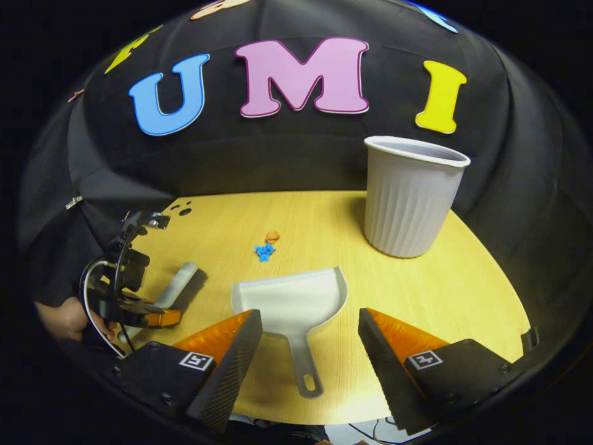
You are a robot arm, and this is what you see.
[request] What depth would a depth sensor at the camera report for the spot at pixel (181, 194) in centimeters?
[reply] 71 centimetres
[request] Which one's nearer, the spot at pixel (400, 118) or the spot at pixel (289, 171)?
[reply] The spot at pixel (400, 118)
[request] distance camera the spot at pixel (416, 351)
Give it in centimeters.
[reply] 7 centimetres
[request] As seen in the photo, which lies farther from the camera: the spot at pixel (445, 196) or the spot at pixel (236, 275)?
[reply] The spot at pixel (236, 275)
